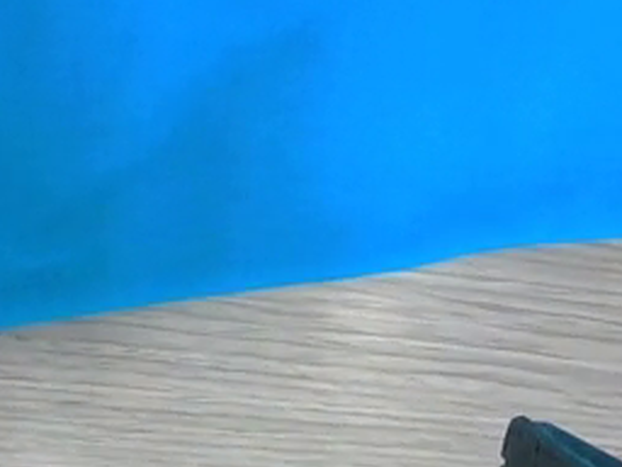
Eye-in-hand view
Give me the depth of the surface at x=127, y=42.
Somewhere near 199 mm.
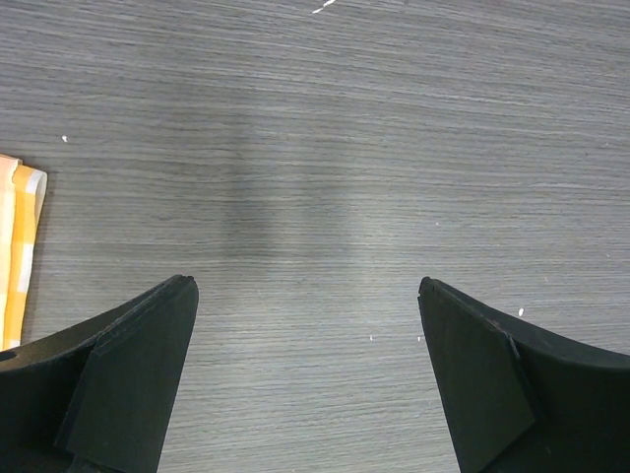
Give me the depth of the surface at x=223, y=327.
Somewhere near 229 mm.
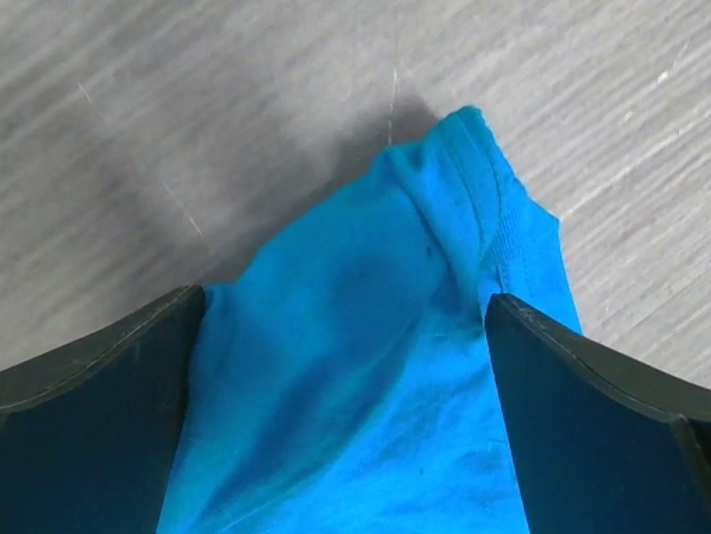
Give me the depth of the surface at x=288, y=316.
Somewhere near 144 mm.
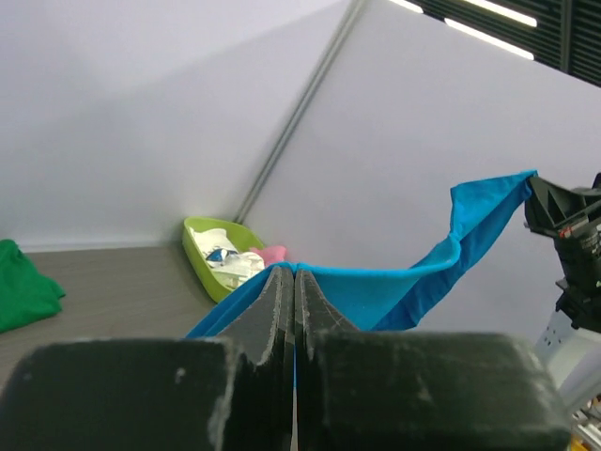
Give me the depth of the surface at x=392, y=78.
Somewhere near 1014 mm.
